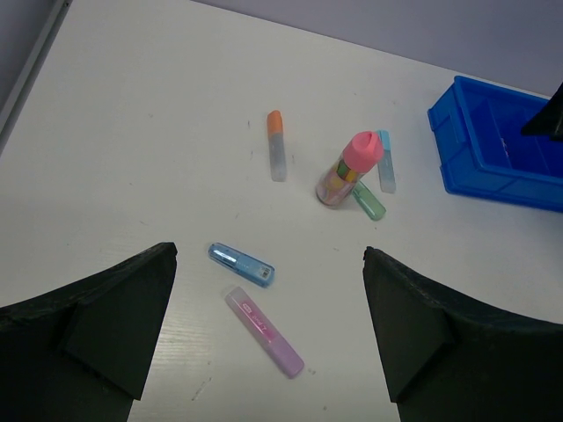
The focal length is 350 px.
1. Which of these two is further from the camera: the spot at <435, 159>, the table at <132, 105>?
the spot at <435, 159>
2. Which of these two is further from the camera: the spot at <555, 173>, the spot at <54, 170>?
the spot at <555, 173>
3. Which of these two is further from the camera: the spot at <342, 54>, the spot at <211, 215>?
the spot at <342, 54>
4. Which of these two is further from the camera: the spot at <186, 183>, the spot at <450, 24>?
the spot at <450, 24>
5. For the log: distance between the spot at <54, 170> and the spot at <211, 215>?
19.7 centimeters
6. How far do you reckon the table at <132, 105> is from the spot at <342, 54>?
41.1 centimeters
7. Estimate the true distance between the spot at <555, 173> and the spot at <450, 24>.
35.1 centimeters
